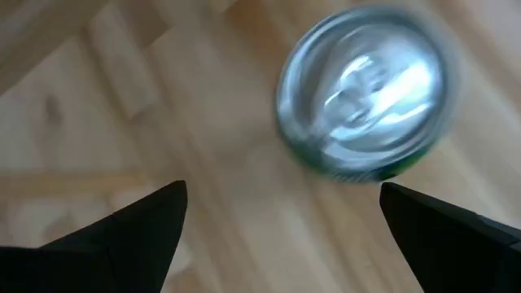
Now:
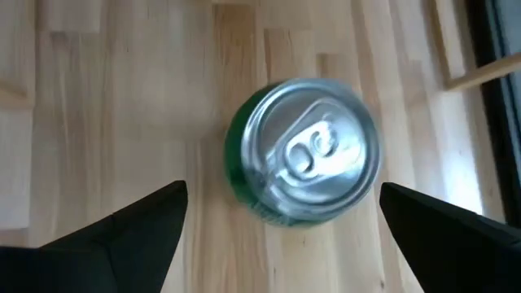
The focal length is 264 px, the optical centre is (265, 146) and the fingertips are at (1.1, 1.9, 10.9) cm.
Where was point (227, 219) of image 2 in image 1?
[339, 195]
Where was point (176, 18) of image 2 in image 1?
[202, 45]
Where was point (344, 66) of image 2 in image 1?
out of view
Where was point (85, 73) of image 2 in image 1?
[166, 133]
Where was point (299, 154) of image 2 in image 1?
[345, 103]
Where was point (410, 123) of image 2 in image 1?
out of view
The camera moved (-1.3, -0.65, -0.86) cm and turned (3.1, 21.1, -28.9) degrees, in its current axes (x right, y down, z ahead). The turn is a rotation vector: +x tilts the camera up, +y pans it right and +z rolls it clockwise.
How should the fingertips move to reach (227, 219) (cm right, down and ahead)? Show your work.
Same point in image 1: (339, 195)
Lens distortion: small
Without the rotation = (339, 195) rotated by (-3.1, -21.1, 28.9) degrees = (208, 214)
Shift in x = 208 - 227 = -19 px
Pixels from centre = 208 - 265 = -57 px
Depth = (focal length · move right - pixels from centre · move ahead) / shift = (264 · (-1.3) - (-57) · (-0.86)) / (-19) = (-343.2 - 49.02) / (-19) = -392.22 / (-19) = 20.6 cm
Right of the camera = (x - centre x) · depth / focal length = (227 - 265) · 20.6 / 264 = -3.0 cm
Down from the camera = (y - centre y) · depth / focal length = (219 - 146) · 20.6 / 264 = 5.7 cm
Offset = (right, down, depth) - fingertips = (-3.0, 5.7, 20.6) - (1.1, 1.9, 10.9) = (-4.1, 3.8, 9.7) cm
Between the fingers? no
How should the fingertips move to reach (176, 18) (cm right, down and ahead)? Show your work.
Same point in image 1: (202, 45)
Lens distortion: small
Without the rotation = (202, 45) rotated by (-3.1, -21.1, 28.9) degrees = (156, 4)
Shift in x = 156 - 176 = -20 px
Pixels from centre = 156 - 265 = -109 px
Depth = (focal length · move right - pixels from centre · move ahead) / shift = (264 · (-1.3) - (-109) · (-0.86)) / (-20) = (-343.2 - 93.74) / (-20) = -436.94 / (-20) = 21.8 cm
Right of the camera = (x - centre x) · depth / focal length = (176 - 265) · 21.8 / 264 = -7.3 cm
Down from the camera = (y - centre y) · depth / focal length = (18 - 146) · 21.8 / 264 = -10.6 cm
Offset = (right, down, depth) - fingertips = (-7.3, -10.6, 21.8) - (1.1, 1.9, 10.9) = (-8.4, -12.5, 10.9) cm
Between the fingers? no
